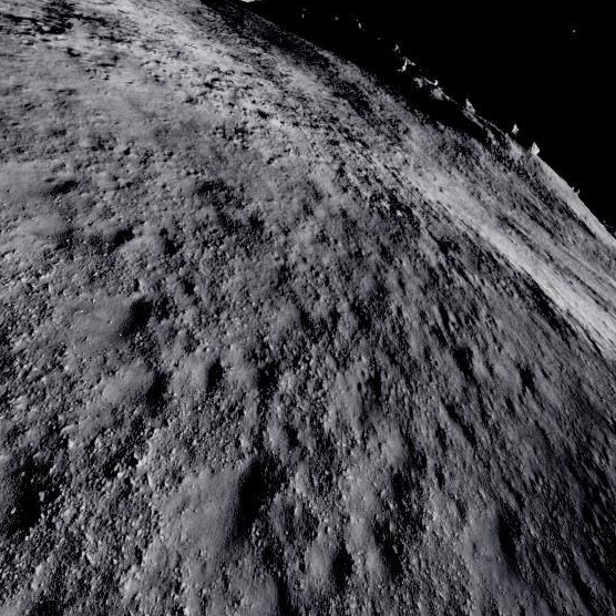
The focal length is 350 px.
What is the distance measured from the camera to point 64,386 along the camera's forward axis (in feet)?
19.6

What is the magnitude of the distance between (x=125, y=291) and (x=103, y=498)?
157 inches

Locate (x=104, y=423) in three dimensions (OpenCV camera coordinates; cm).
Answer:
(-331, 187, 590)

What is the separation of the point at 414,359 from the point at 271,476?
227 inches

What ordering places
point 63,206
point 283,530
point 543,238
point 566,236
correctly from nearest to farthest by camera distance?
point 283,530
point 63,206
point 543,238
point 566,236

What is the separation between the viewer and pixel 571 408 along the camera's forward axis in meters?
12.4

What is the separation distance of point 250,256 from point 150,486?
635cm

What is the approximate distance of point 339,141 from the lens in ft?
83.9

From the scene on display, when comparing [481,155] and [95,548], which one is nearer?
[95,548]

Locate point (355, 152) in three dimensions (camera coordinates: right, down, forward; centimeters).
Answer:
(343, -1138, 2539)

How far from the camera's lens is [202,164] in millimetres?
12328

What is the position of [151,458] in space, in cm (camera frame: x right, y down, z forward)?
(-255, 243, 590)

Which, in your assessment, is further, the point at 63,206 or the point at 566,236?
the point at 566,236

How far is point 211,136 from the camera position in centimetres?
1417

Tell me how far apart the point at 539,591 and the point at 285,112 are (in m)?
25.5

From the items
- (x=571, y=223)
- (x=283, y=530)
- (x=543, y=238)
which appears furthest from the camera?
(x=571, y=223)

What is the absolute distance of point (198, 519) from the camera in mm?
5680

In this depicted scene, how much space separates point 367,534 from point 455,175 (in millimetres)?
49204

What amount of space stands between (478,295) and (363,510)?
469 inches

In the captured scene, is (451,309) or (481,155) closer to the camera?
(451,309)

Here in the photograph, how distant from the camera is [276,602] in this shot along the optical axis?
5451 mm

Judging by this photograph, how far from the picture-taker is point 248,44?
43019 millimetres

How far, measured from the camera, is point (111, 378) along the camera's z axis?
21.0ft
